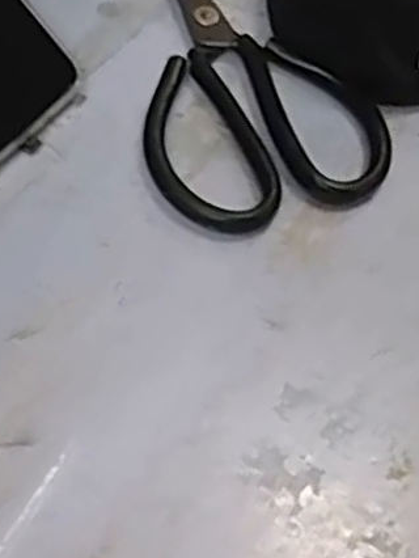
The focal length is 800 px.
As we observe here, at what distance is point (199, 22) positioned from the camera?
1.254 ft

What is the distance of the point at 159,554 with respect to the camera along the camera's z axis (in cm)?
27.1

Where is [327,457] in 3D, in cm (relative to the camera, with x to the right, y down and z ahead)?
(4.1, 6.3, 29.3)

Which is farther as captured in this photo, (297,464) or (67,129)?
(67,129)

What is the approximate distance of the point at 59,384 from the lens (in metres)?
0.296

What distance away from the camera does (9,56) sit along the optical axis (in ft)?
1.116

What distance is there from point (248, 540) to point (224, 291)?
0.095 meters

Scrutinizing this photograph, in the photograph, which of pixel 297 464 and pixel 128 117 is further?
pixel 128 117

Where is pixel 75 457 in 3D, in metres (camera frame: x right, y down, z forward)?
(-0.048, 0.063, 0.282)

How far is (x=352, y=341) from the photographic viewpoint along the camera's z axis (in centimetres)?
31.7

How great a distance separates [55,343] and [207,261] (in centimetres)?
7.1

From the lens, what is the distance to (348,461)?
29.3cm

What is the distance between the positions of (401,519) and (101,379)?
0.115 metres

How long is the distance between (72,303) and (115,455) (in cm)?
6.4

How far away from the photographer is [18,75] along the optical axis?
34.1 centimetres

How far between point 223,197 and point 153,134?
41 mm

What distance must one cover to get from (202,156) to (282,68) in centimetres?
6.3

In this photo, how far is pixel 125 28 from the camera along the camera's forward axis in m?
0.390

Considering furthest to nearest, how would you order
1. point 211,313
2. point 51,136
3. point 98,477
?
point 51,136 > point 211,313 > point 98,477

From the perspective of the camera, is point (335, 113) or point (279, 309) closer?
point (279, 309)

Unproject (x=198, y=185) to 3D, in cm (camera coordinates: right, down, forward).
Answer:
(-0.5, -4.1, 34.7)

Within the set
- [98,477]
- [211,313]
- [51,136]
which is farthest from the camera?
[51,136]

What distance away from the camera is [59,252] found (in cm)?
32.3
